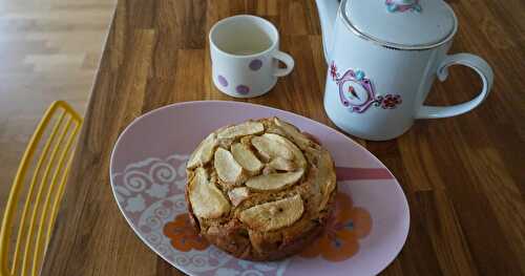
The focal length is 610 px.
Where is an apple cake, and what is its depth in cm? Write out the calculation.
Position in the image: (259, 189)
Edge pixels: (186, 189), (336, 189)
Span in the image = 336 − 186 = 150 px
Actual span ≈ 14.9 cm
Depth = focal length × actual span / span in the image = 610 × 14.9 / 150 = 60.6 cm
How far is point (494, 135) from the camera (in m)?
0.747
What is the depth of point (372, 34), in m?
0.619
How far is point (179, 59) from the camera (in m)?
0.815
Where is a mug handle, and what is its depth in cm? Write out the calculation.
Position in the image: (463, 106)
Edge pixels: (432, 118), (483, 60)
Span in the image = √((483 − 432)² + (118 − 60)²) = 77 px
Actual span ≈ 8.1 cm
Depth = focal length × actual span / span in the image = 610 × 8.1 / 77 = 64.2 cm
